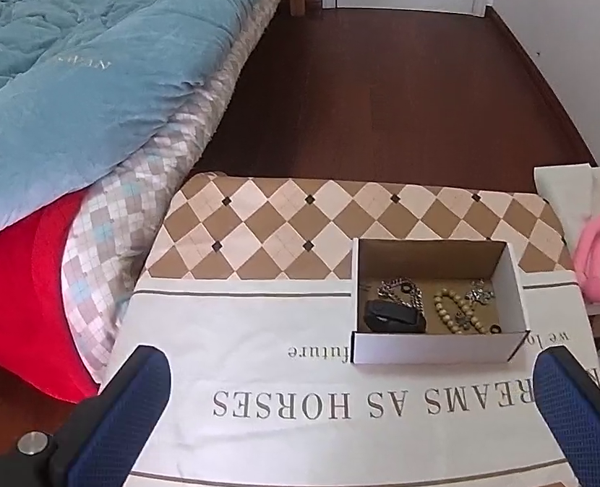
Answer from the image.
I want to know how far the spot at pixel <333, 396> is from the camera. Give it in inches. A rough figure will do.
roughly 17 in
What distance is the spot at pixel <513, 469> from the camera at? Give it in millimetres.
roughly 367 mm
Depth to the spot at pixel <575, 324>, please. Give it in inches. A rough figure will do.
roughly 18 in
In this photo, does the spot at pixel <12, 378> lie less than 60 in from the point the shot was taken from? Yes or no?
yes
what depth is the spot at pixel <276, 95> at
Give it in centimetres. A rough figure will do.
roughly 166 cm
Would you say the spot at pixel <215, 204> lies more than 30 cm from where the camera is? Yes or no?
yes
